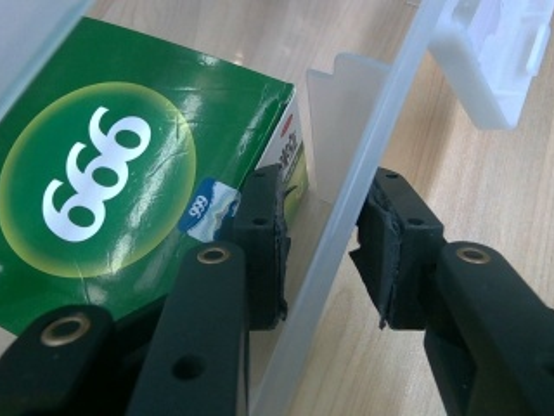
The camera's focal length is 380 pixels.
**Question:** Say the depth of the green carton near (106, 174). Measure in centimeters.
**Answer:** 9.8 cm

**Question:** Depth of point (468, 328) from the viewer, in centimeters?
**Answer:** 5.6 cm

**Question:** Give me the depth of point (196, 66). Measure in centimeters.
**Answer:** 10.4 cm

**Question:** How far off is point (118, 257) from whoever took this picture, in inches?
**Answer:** 3.6 in

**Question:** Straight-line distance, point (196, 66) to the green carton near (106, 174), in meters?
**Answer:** 0.038 m

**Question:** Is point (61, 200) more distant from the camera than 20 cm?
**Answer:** Nope

